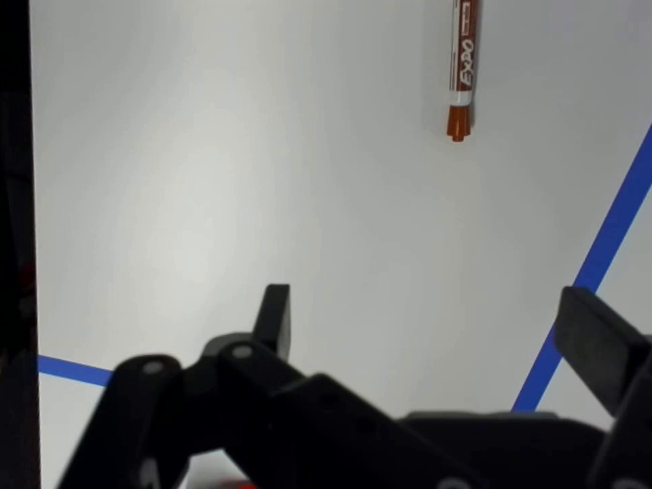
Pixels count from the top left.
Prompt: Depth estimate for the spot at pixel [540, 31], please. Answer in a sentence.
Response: Along the camera's viewing axis, the spot at pixel [540, 31] is 0.380 m out.

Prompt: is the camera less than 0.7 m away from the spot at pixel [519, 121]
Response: Yes.

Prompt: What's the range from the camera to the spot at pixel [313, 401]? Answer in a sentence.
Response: The distance between the lens and the spot at pixel [313, 401] is 0.090 m.

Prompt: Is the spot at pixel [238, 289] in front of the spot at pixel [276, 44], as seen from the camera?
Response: No.

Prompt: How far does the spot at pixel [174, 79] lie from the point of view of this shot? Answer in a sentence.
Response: From where the picture was taken, the spot at pixel [174, 79] is about 0.405 m away.

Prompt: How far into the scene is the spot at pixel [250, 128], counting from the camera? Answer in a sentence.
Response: The spot at pixel [250, 128] has a depth from the camera of 0.420 m.

